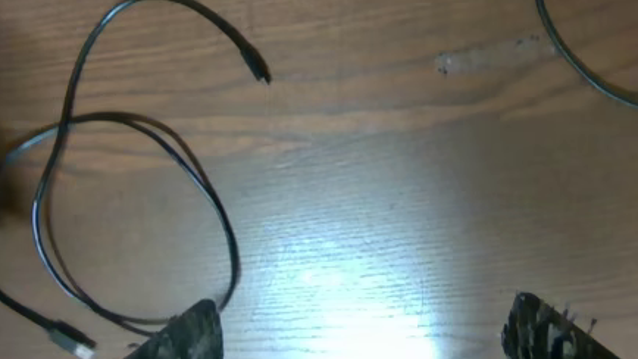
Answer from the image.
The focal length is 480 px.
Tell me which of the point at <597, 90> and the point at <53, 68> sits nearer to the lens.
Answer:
the point at <597, 90>
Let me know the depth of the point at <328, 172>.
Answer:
36.2 centimeters
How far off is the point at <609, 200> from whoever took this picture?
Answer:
33.2 centimeters
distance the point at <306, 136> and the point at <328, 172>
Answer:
3.2 centimeters
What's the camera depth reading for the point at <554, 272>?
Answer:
35.1 centimeters
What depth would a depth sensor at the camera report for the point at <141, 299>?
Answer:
41.6 centimeters
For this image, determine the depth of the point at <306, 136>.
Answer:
35.9 centimeters
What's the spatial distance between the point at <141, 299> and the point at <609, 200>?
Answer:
38.0 centimeters
